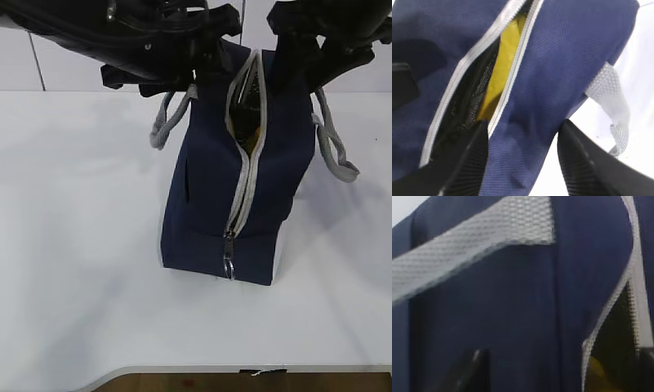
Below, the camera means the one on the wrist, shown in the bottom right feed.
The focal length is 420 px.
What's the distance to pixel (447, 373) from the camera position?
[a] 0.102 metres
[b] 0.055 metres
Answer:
[a] 0.102 metres
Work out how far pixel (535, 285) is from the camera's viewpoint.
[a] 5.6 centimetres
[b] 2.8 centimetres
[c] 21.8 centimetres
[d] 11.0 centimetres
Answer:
[d] 11.0 centimetres
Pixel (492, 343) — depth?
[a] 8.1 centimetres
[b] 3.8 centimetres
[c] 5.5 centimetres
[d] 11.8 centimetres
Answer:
[d] 11.8 centimetres
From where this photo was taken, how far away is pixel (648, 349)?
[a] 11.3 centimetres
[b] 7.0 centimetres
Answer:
[a] 11.3 centimetres
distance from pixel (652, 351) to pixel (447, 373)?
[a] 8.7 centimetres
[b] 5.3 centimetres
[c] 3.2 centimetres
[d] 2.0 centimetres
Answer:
[b] 5.3 centimetres
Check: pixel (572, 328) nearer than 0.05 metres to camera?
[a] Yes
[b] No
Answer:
[b] No
